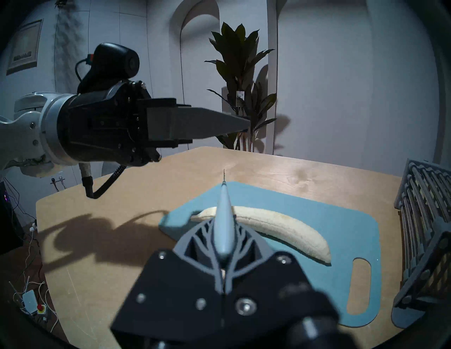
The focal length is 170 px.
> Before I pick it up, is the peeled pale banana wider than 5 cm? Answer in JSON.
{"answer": false}
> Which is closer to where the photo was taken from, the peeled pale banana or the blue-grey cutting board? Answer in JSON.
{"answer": "peeled pale banana"}
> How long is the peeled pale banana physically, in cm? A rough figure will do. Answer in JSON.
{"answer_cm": 12}
